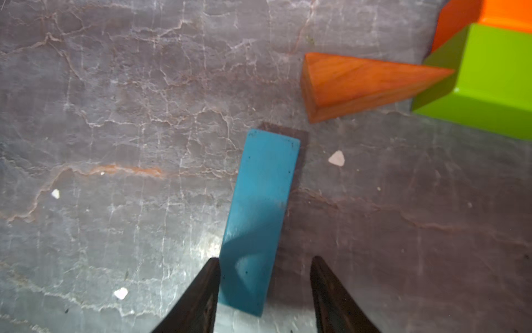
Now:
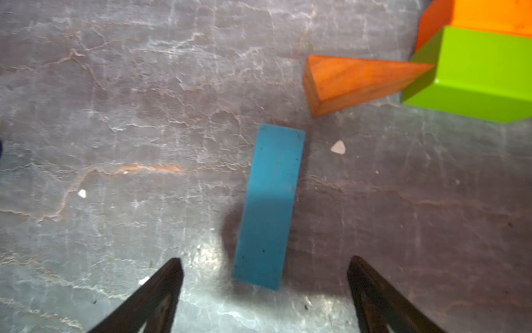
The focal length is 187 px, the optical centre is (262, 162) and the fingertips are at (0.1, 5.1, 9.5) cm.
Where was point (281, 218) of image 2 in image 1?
[268, 235]
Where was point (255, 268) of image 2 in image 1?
[236, 291]
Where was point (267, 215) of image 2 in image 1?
[253, 231]
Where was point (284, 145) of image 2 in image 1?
[275, 155]
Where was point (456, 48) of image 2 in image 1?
[483, 51]
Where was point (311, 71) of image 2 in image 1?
[309, 71]
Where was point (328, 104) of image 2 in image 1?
[326, 110]
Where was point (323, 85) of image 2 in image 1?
[322, 89]
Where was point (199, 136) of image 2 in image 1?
[183, 137]
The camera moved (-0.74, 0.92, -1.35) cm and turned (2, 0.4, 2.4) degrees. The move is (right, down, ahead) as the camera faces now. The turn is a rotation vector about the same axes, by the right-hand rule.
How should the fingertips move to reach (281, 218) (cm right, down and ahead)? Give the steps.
Same point in image 1: (268, 235)
Lens distortion: small
Without the rotation = (268, 235) rotated by (-2, -0.4, -2.4) degrees = (270, 242)
Disparity in y = 242 - 218 = 24 px
Pixels from centre = 242 - 162 = 80 px
Depth = (focal length × move down - pixels from centre × move ahead) / disparity = (187 × 0.92 - 80 × (-1.35)) / 24 = (172.04 - (-108)) / 24 = 280.04 / 24 = 11.7 cm
Right of the camera ≈ 1.2 cm
Down from the camera ≈ 3.3 cm
Offset = (right, down, depth) - fingertips = (1.2, 3.3, 11.7) - (0.1, 5.1, 9.5) = (1.1, -1.8, 2.2) cm
Would the fingertips close on that exact spot? no
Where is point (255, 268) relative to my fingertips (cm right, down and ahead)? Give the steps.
Same point in image 1: (236, 291)
Lens distortion: small
Without the rotation = (236, 291) rotated by (-2, -0.4, -2.4) degrees = (240, 302)
Disparity in y = 302 - 268 = 34 px
Pixels from centre = 302 - 162 = 140 px
Depth = (focal length × move down - pixels from centre × move ahead) / disparity = (187 × 0.92 - 140 × (-1.35)) / 34 = (172.04 - (-189)) / 34 = 361.04 / 34 = 10.6 cm
Right of the camera ≈ -0.4 cm
Down from the camera ≈ 5.6 cm
Offset = (right, down, depth) - fingertips = (-0.4, 5.6, 10.6) - (0.1, 5.1, 9.5) = (-0.5, 0.5, 1.1) cm
Would the fingertips close on that exact spot? maybe
